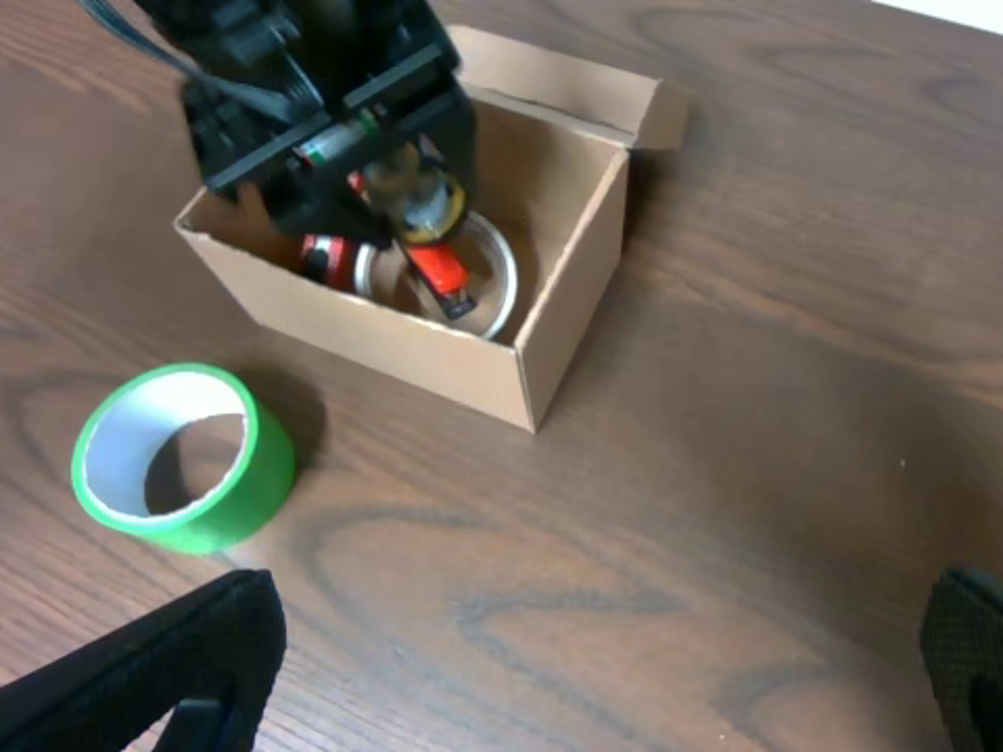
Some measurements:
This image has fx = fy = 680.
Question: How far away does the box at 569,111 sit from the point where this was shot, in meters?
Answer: 0.383m

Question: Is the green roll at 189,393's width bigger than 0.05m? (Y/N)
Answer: Y

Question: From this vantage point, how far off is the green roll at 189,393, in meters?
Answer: 0.369m

